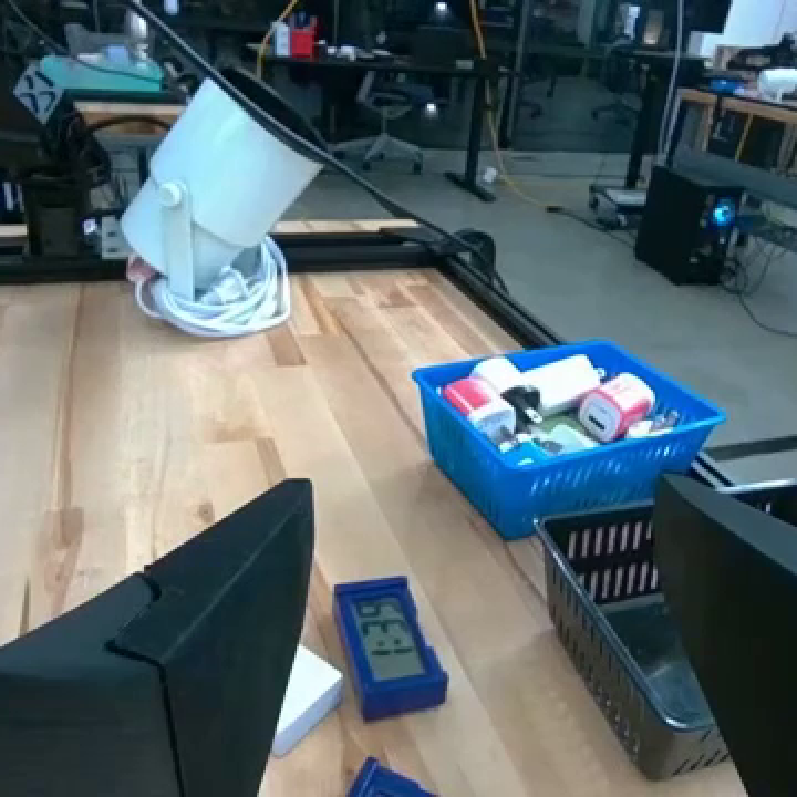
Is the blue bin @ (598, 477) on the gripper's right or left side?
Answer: Right.
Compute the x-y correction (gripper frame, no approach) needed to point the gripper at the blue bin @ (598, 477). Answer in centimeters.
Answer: 7.7 cm right / 11.7 cm down.
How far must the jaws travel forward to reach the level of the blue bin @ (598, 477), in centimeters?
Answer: ~24.7 cm.
